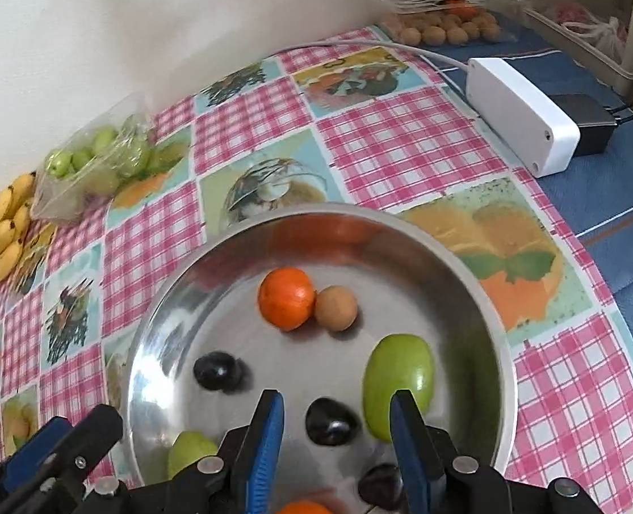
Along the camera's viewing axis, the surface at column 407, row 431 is 8.2 cm out.
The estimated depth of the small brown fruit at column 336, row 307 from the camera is 19.5 cm.
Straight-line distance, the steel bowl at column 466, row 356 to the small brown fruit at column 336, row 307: 7.7 cm.
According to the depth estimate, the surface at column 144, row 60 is 37.3 cm from the camera.
